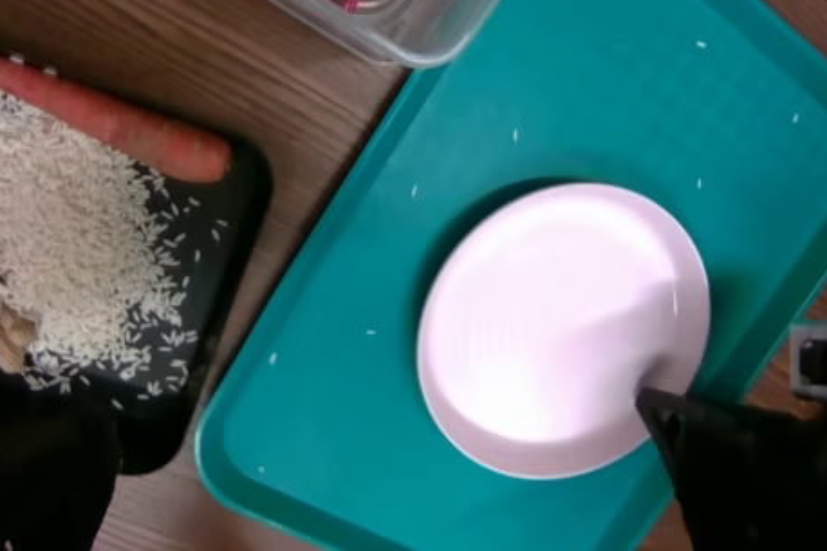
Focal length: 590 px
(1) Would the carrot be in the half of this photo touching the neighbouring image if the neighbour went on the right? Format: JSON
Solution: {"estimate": "no"}
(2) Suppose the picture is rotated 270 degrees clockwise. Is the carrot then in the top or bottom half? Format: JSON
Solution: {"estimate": "bottom"}
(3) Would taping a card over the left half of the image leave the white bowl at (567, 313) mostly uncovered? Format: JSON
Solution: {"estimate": "yes"}
